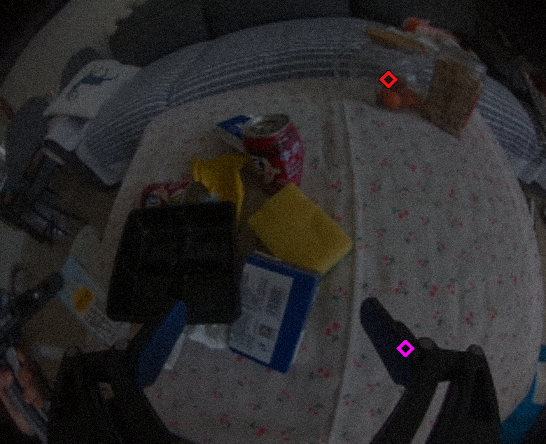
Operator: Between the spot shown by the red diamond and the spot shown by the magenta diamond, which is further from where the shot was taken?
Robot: the spot shown by the red diamond
